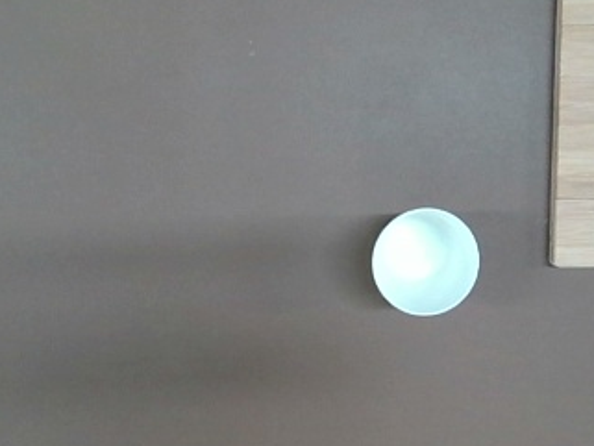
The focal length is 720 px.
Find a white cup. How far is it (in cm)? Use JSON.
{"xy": [424, 263], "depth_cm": 56.6}
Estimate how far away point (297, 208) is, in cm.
58.4
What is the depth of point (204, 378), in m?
0.61
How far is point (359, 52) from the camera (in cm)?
56.2
